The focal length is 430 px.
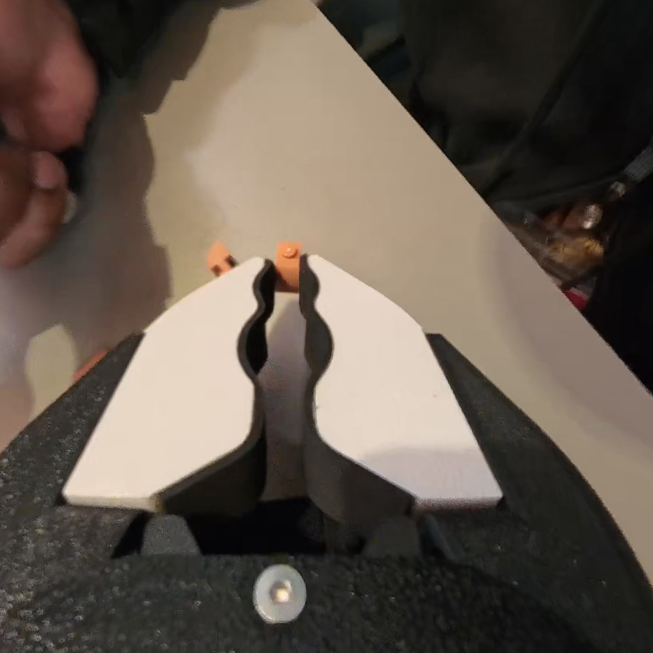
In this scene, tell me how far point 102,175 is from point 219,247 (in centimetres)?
7.2

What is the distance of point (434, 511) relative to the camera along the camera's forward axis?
6.6 centimetres

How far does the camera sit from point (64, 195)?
0.15 metres

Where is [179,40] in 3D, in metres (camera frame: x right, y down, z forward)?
(-0.076, -0.145, 0.204)

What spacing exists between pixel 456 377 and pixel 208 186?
141mm

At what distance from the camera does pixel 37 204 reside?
14.3 centimetres

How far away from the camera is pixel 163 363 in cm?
8.4

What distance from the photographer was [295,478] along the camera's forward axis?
151 millimetres

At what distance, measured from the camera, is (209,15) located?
208 millimetres

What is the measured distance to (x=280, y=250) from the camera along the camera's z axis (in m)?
0.14

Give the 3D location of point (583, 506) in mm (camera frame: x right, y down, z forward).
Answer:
(36, 25, 68)

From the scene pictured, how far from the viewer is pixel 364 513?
0.07 metres

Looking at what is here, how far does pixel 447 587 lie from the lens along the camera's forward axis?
2.10 inches

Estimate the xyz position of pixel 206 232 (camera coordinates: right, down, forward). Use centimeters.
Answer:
(-5.2, -4.0, 17.6)

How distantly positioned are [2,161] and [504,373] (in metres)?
0.18
